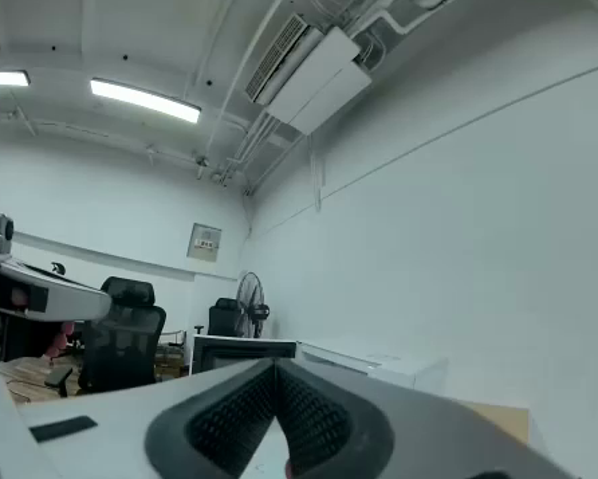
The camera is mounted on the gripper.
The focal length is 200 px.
Q: In terms of distance to the camera, which is greater: the point at [346, 201] or the point at [252, 179]?
A: the point at [252, 179]
Q: From where this photo was taken, how far away is the point at [441, 384]? Round it.
A: 0.4m
Q: Identify the one closer to the camera: the point at [130, 173] or the point at [355, 103].
A: the point at [355, 103]
Q: Need depth of the point at [154, 99] from the camera. Round it.
A: 1.4m
Q: Along the viewing direction, how far away is the point at [162, 283]? Round it.
A: 2.3m
